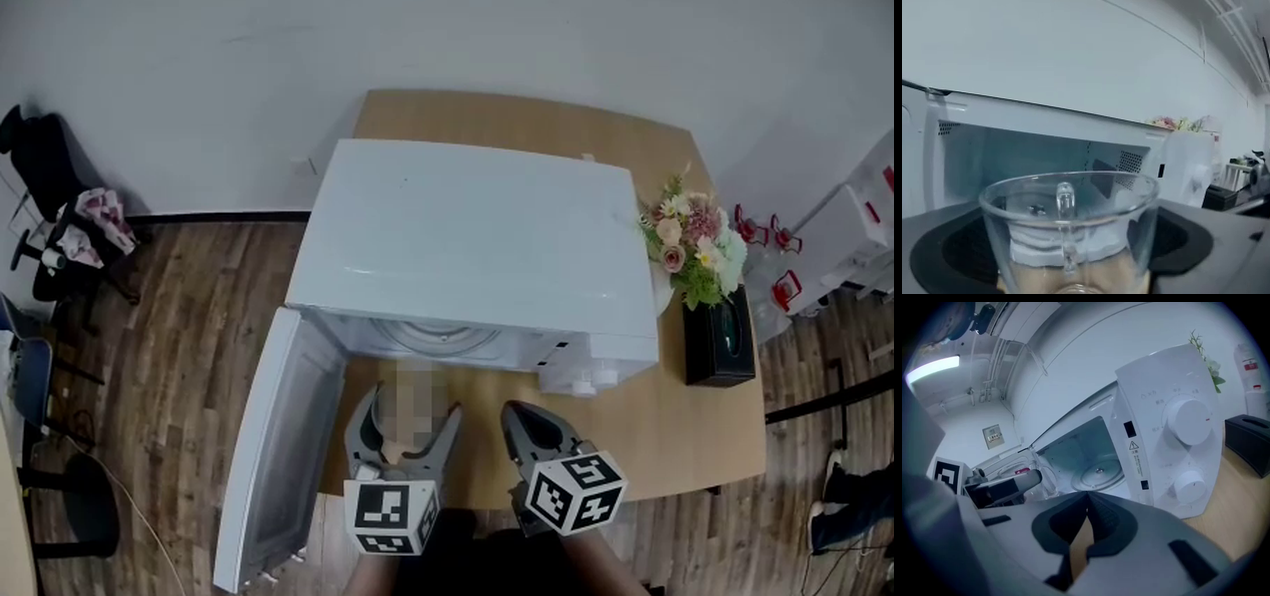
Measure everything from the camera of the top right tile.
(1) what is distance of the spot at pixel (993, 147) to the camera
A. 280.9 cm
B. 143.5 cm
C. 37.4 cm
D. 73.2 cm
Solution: C
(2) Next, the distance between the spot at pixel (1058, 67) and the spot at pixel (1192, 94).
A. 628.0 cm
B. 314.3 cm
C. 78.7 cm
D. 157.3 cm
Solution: D
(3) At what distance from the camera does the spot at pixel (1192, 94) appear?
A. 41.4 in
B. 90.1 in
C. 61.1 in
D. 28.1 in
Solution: C
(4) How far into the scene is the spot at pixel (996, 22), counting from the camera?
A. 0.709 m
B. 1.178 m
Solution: A
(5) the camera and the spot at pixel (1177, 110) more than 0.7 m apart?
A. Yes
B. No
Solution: A
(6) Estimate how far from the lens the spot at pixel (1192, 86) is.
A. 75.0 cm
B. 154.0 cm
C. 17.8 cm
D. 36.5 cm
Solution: B
